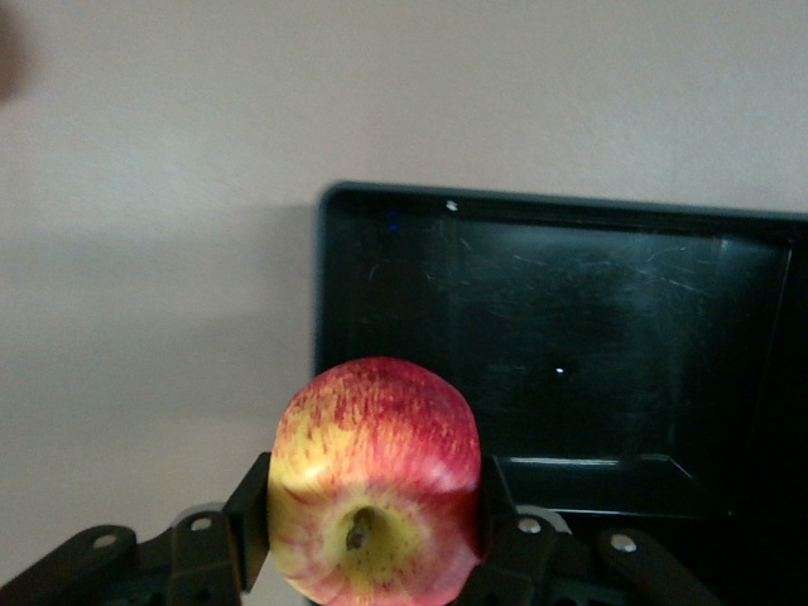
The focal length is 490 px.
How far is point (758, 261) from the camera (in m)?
0.336
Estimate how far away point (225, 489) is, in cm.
37.1
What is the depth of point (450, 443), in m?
0.135
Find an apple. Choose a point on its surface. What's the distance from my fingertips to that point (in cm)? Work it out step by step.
Where the fingertips would meet: at (377, 493), depth ~ 16.4 cm
Apple: at (378, 480), depth ~ 12.7 cm
Forward = object depth - fingertip depth = 12.7 - 16.4 = -3.7 cm
Right of the fingertips ~ 0.3 cm
Down from the fingertips ~ -1.7 cm
Total distance = sqrt(forward**2 + right**2 + down**2) = sqrt((-3.7)**2 + 0.3**2 + (-1.7)**2) = 4.1 cm
